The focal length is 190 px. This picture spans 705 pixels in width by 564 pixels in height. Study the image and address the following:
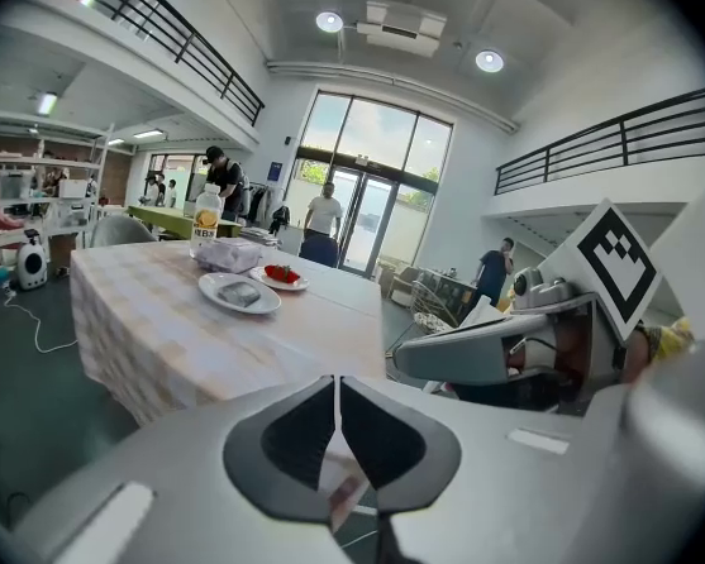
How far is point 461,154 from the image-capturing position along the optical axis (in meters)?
3.801

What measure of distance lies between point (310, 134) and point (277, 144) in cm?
84.6

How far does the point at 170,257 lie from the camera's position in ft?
1.153

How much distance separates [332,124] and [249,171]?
2325 millimetres

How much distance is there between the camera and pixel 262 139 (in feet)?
12.436

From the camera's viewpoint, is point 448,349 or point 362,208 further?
point 362,208

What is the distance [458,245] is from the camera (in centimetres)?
420.9

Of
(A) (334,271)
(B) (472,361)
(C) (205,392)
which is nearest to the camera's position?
(B) (472,361)

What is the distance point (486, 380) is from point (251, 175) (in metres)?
5.350

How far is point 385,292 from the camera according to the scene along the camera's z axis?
144.10 inches

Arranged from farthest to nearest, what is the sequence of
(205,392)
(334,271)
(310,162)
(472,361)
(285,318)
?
(310,162) → (334,271) → (285,318) → (205,392) → (472,361)

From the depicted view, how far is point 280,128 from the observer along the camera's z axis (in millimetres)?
3744

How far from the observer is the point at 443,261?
4292mm

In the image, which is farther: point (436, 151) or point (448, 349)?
point (436, 151)

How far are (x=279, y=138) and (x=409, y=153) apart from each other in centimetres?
314.5

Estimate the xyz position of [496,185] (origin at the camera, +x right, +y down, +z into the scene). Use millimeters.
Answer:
(3558, -2366, 3849)

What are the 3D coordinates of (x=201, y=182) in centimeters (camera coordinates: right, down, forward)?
(-359.0, -245.0, 353.8)

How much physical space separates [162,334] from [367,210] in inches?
180.91

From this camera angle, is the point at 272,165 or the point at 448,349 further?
the point at 272,165

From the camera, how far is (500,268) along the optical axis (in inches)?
124.07

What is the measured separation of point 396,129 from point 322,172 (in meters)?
2.121

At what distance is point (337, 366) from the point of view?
9.24 inches

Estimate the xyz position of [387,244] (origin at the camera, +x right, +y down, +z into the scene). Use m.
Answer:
(0.844, -0.888, 4.483)
